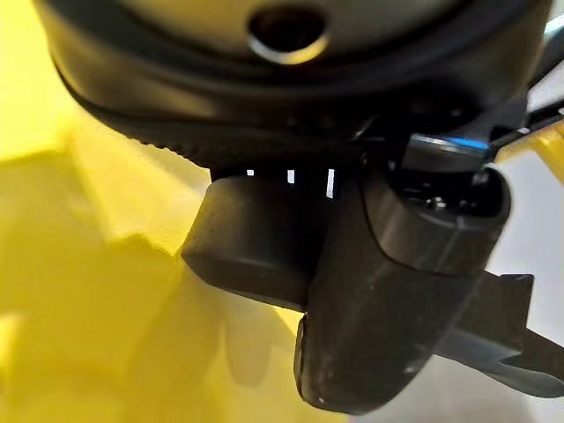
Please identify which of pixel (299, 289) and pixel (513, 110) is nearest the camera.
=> pixel (513, 110)
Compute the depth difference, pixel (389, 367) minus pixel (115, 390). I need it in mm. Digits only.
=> -29
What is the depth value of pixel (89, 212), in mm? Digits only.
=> 103
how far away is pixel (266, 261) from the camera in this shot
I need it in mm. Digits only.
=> 78
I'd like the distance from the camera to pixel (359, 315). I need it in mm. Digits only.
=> 62
